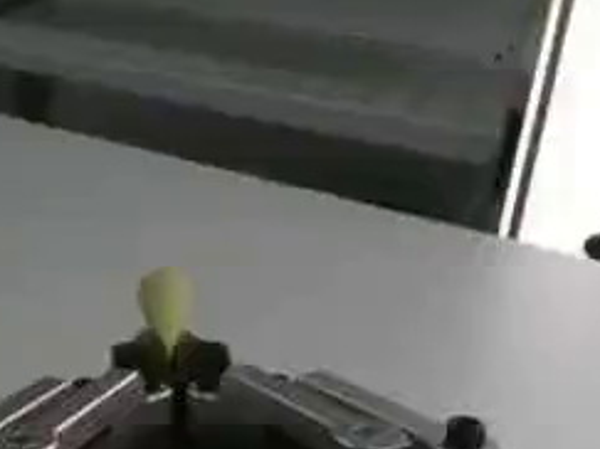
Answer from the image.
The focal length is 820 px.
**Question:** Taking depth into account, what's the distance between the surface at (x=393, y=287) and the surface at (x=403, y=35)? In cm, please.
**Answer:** about 92.2 centimetres

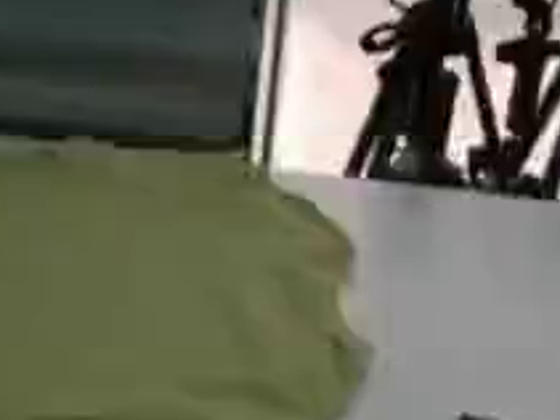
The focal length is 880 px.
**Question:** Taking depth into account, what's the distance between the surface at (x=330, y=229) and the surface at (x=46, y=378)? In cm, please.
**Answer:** about 20.7 centimetres

